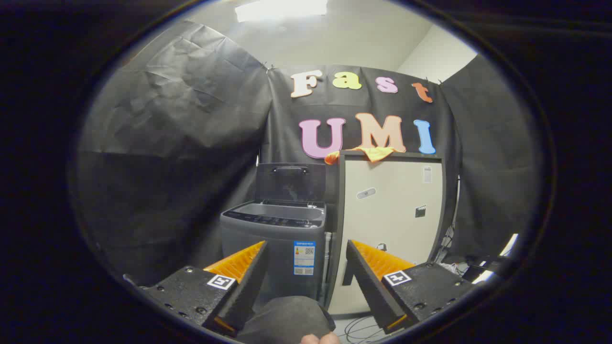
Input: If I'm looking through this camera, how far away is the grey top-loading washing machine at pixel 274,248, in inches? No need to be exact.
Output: The z-distance from the camera to the grey top-loading washing machine at pixel 274,248 is 16 in.
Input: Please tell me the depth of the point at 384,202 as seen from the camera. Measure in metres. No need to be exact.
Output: The estimated depth of the point at 384,202 from the camera is 0.42 m.
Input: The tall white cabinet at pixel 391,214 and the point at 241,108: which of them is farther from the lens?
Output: For the tall white cabinet at pixel 391,214 versus the point at 241,108, the deeper object is the point at 241,108.
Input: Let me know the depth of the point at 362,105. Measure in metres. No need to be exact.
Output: The range from the camera to the point at 362,105 is 0.91 m.
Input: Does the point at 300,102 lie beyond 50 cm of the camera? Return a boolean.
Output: true
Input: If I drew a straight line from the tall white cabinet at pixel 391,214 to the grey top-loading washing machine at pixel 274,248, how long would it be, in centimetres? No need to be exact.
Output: Between the tall white cabinet at pixel 391,214 and the grey top-loading washing machine at pixel 274,248, the distance is 36 cm.
